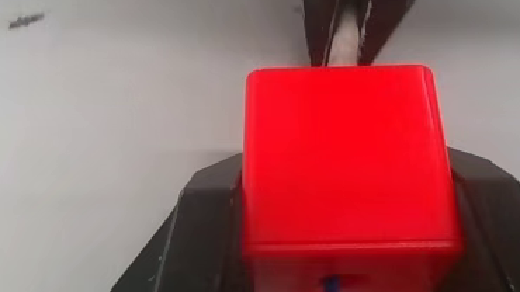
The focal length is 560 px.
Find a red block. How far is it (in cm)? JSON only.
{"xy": [347, 178], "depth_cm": 7.5}
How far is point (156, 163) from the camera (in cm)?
10.1
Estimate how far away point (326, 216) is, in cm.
7.3
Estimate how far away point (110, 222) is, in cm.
9.5
